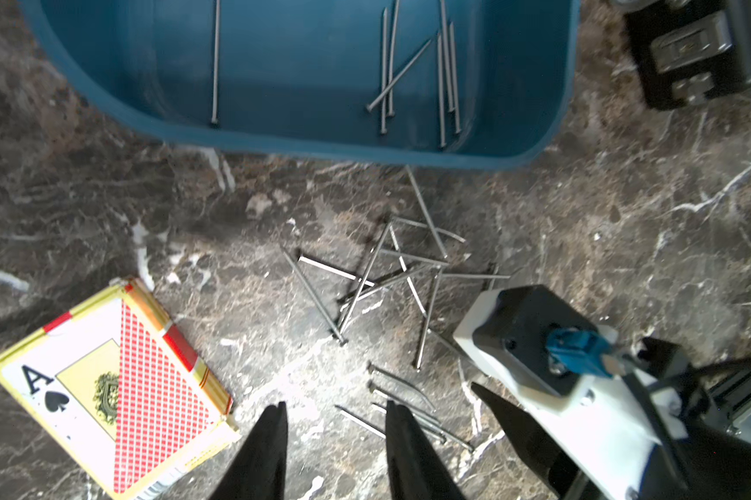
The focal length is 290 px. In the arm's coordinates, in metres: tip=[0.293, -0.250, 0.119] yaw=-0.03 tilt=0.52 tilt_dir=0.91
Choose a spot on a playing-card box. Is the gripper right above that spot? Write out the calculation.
Playing-card box: pixel (106, 374)
Where the gripper would land: (288, 324)
Error right in the picture ≈ -0.095 m
Error up in the picture ≈ -0.011 m
Picture right, in the arm's axes = (cos(yaw), sin(yaw)) = (cos(-0.03), sin(-0.03)) = (1.000, -0.030)
Picture up, in the arm's axes = (-sin(yaw), cos(yaw)) = (0.030, 1.000)
Move = error right · picture right + error up · picture up = -0.095 · (1.000, -0.030) + (-0.011) · (0.030, 1.000) = (-0.095, -0.008) m
Target = tip + move = (0.293, -0.250) + (-0.095, -0.008) = (0.198, -0.258) m
Distance to move = √((-0.095)² + (-0.008)²) = 0.095 m
Lined up (within 0.02 m)? 0.095 ≥ 0.02, so no
